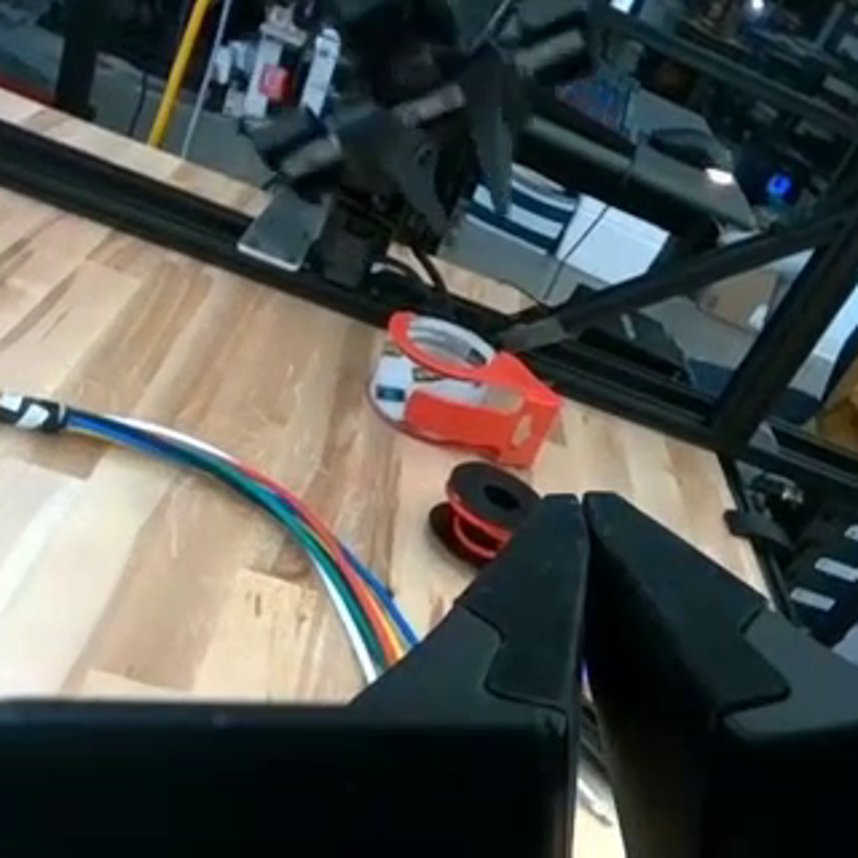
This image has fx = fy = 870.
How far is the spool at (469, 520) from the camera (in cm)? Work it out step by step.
Real size ≈ 6.0 cm
Edge pixels: (448, 550), (505, 472)
Size in pixels = √((505 - 448)² + (550 - 472)²) = 97 px
Distance = focal length × real size / size in pixels = 870 × 6.0 / 97 = 53.8 cm
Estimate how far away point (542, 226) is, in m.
3.340
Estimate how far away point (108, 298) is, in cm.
59.8
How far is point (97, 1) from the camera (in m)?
2.131
